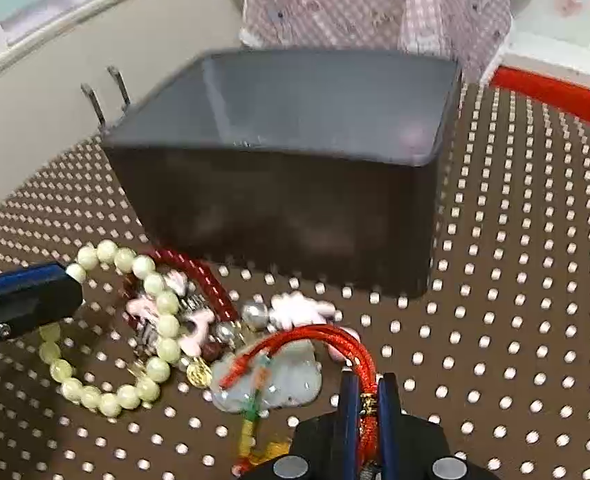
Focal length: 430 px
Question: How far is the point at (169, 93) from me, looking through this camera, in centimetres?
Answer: 21.0 centimetres

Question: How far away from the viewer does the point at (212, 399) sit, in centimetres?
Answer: 15.0 centimetres

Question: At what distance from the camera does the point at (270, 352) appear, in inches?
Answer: 5.9 inches

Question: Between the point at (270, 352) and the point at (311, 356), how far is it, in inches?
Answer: 0.6 inches

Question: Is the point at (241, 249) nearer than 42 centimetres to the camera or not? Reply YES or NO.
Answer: YES

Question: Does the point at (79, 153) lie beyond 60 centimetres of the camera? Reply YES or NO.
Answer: NO

